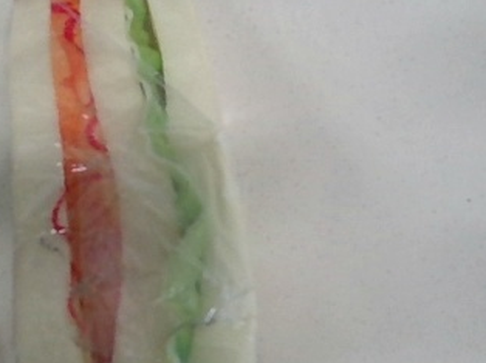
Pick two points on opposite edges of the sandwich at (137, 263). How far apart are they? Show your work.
Actual size ≈ 4.3 cm
Edge pixels: (15, 266), (245, 262)
Apparent size = √((245 - 15)² + (266 - 262)²) = 230 px
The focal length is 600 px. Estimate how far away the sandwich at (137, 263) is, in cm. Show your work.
Distance = focal length × actual size / apparent size = 600 × 4.3 / 230 = 11.2 cm
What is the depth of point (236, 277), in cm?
11.3
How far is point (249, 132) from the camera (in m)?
0.19
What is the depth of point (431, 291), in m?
0.20
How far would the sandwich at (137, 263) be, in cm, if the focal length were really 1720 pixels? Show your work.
Distance = focal length × actual size / apparent size = 1720 × 4.3 / 230 = 32.2 cm
